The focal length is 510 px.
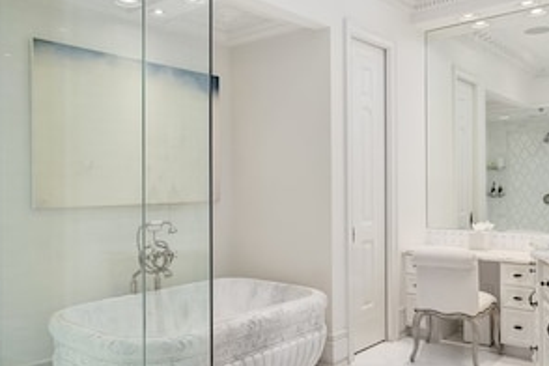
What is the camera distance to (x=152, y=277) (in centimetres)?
217

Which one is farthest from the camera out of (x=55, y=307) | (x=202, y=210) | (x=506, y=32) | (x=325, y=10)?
(x=506, y=32)

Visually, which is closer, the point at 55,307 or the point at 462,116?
the point at 55,307

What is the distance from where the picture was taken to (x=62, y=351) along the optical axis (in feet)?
8.04

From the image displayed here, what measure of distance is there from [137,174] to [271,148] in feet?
6.26

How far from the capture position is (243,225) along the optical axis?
4264 mm

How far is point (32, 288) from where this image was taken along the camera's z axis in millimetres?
2740

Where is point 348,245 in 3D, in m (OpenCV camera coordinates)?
(0.54, 0.47, 3.82)

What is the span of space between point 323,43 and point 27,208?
2306mm

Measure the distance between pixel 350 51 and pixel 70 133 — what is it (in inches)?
84.6

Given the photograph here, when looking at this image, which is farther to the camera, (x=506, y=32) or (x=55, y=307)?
(x=506, y=32)

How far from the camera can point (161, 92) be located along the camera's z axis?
2238 mm

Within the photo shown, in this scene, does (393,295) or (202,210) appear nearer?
(202,210)

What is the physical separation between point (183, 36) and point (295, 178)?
1.97 m

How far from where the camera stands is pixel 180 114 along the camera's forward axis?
7.13 ft

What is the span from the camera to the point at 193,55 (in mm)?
2115

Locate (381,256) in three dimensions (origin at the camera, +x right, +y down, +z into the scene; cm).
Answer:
(87, 61, 422)

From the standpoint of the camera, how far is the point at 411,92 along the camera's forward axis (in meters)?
4.59

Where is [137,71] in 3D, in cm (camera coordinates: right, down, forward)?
(-63, -50, 234)

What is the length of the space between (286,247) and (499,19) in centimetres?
259

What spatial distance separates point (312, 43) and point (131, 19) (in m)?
1.74

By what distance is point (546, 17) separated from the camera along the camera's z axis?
4.15 metres

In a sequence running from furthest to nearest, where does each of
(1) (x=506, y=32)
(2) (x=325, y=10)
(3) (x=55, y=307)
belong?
(1) (x=506, y=32) → (2) (x=325, y=10) → (3) (x=55, y=307)
